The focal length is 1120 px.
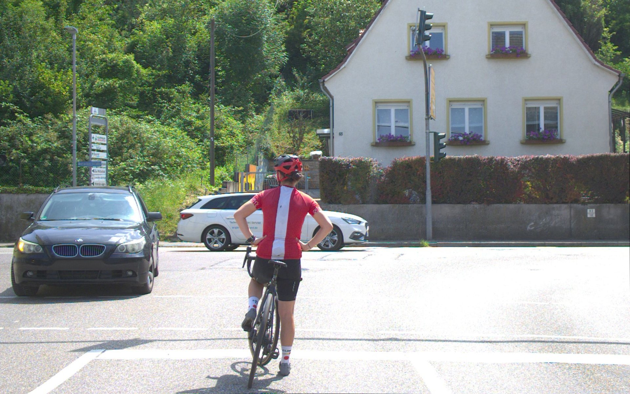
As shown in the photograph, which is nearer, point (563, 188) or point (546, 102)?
point (563, 188)

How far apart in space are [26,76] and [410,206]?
15255mm

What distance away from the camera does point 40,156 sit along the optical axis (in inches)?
1459

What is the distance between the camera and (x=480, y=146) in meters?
38.7

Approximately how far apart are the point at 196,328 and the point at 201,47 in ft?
153

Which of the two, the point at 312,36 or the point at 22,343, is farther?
the point at 312,36

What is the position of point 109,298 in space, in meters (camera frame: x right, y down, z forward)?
(-2.66, 1.37, 14.67)

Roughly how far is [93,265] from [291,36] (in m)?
54.2

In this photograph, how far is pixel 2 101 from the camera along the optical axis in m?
39.6

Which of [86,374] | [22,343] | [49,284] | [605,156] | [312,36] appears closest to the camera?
[86,374]

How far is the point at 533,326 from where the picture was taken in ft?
38.8

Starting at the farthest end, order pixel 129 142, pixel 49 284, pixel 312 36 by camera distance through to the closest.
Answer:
1. pixel 312 36
2. pixel 129 142
3. pixel 49 284

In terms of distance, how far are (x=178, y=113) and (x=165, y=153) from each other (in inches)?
541

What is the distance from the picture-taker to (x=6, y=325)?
12.1 meters

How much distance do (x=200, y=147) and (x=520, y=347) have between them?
37.8m

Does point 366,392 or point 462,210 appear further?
point 462,210

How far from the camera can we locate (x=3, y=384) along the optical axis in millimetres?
8417

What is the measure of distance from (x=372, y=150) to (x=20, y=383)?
102 ft

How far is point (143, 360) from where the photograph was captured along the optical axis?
31.4ft

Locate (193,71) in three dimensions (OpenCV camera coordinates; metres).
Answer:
(-6.17, -6.24, 58.26)

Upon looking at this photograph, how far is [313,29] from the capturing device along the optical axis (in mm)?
69071

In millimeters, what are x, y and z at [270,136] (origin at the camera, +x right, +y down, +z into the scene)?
(-2010, -2714, 53900)

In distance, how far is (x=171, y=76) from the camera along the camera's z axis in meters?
56.5
